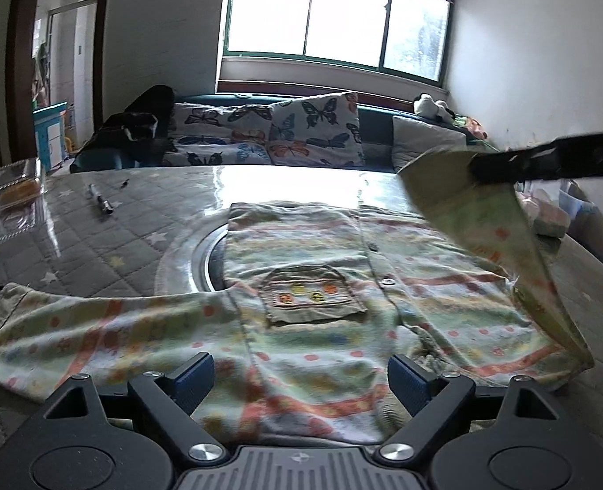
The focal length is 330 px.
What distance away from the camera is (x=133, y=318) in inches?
8.86

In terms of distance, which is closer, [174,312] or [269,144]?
[174,312]

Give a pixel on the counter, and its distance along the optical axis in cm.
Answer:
(123, 251), 31.7 cm

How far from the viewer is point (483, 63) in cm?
217.7

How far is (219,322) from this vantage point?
0.776ft

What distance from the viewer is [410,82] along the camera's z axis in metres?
2.65

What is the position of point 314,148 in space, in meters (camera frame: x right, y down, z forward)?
(0.075, -0.577, 1.901)

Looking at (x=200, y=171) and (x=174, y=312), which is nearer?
(x=174, y=312)

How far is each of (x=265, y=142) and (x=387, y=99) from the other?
3.998 feet

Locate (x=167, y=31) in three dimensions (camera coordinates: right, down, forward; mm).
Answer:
(-831, -1376, 1624)

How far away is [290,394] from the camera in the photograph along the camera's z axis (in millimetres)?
180

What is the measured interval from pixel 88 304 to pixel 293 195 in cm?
33.9

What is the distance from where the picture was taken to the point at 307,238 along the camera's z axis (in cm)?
38.4

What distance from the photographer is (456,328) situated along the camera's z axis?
259 millimetres

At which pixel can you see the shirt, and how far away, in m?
[326, 317], 0.260 m

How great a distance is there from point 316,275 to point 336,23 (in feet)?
9.60

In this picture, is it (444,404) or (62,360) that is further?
(62,360)

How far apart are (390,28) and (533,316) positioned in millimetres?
3096

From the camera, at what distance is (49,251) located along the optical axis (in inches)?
11.85
